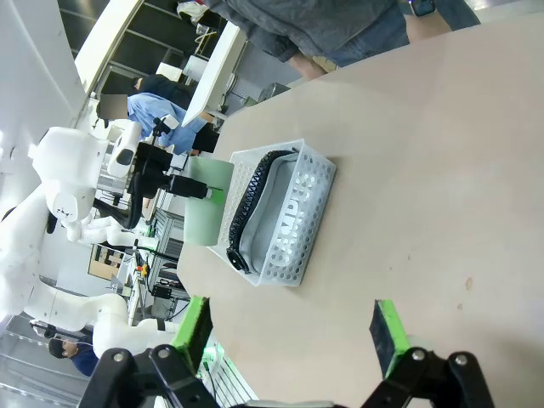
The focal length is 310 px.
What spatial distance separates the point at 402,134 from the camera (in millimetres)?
353

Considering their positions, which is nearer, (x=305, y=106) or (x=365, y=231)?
(x=365, y=231)

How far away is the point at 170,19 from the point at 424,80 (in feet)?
17.125

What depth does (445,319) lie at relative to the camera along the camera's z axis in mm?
240

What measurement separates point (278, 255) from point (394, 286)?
15.9 cm

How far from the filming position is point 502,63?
8.54 inches

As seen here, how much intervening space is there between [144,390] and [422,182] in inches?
12.59

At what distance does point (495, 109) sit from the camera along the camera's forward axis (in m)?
0.228

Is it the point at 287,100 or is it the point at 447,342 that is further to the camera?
the point at 287,100

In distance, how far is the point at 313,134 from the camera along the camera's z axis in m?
0.589

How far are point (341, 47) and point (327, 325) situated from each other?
0.504 meters

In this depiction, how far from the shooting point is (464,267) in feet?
0.780

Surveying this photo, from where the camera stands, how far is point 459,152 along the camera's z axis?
10.50 inches

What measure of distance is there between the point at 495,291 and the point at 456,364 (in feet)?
0.537

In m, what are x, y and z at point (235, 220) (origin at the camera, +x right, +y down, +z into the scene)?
(-0.045, 0.009, 0.439)

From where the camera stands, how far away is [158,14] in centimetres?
411.5

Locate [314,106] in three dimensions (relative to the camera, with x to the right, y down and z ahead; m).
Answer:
(0.100, -0.223, 0.613)

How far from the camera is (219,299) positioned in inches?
26.91

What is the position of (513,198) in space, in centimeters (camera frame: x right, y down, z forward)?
(20.7, -1.3, 20.1)

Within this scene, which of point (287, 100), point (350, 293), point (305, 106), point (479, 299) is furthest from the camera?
point (287, 100)

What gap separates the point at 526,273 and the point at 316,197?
0.297m

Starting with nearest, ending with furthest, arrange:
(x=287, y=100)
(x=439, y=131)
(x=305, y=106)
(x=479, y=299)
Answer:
(x=479, y=299) → (x=439, y=131) → (x=305, y=106) → (x=287, y=100)

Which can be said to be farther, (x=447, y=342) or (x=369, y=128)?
(x=369, y=128)
